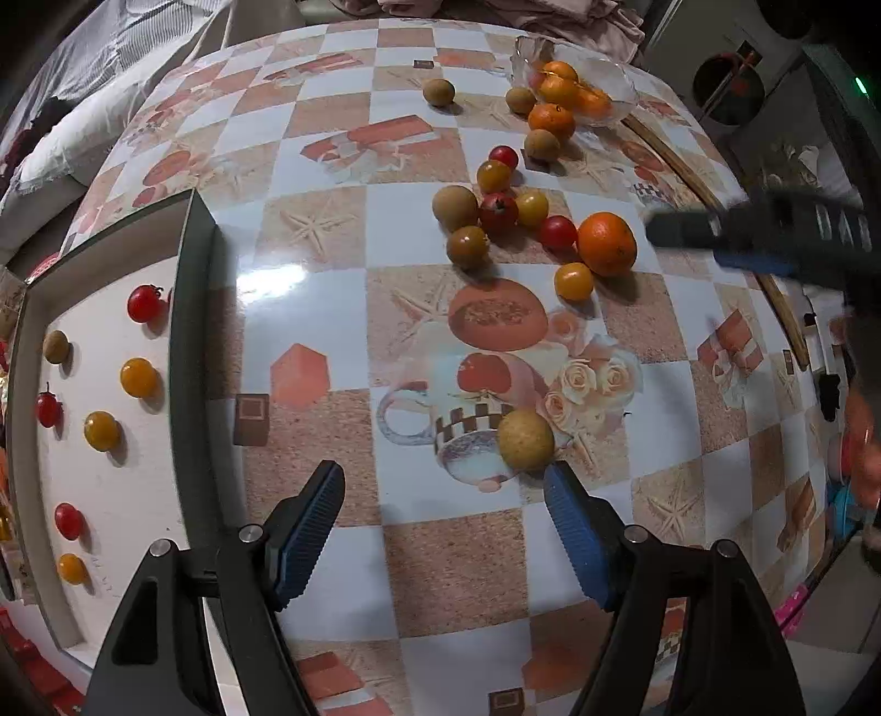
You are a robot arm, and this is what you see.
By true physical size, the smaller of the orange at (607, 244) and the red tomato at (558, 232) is the red tomato.
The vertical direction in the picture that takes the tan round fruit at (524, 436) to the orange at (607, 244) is up.
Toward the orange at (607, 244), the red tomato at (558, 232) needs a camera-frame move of 25mm right, 9mm down and 11mm back.
